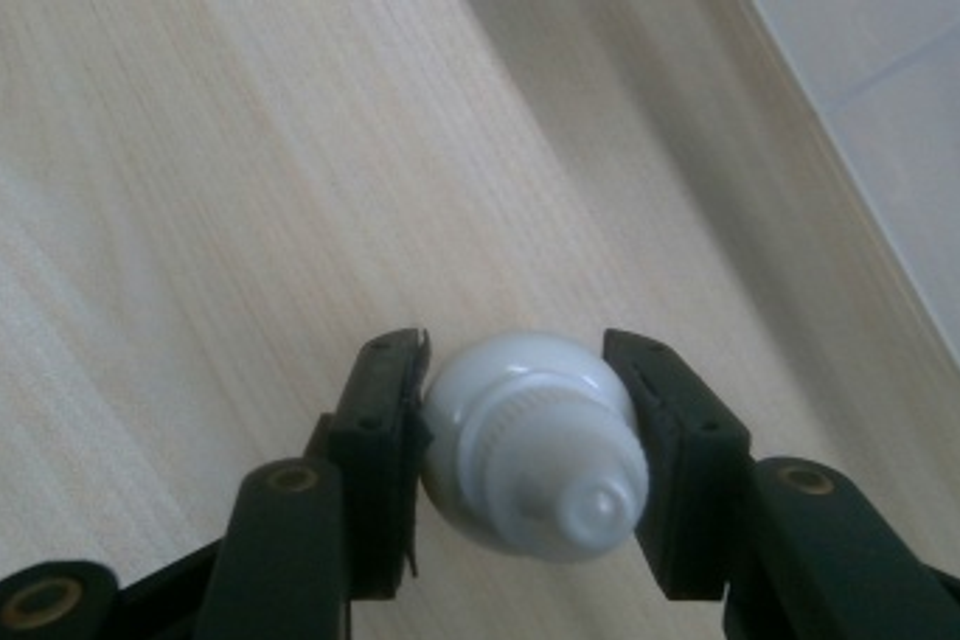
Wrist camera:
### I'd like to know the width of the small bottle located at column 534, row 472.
28 millimetres

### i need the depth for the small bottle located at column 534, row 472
72 millimetres

